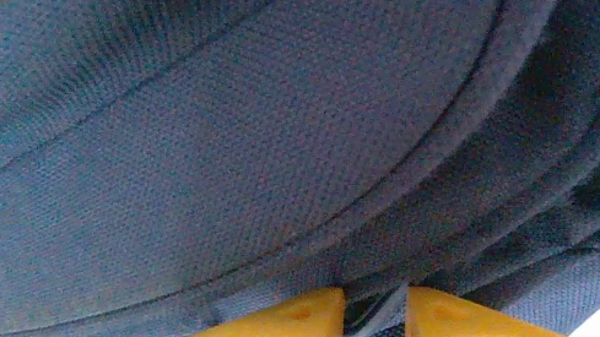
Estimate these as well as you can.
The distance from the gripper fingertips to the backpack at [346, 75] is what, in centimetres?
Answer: 5 cm
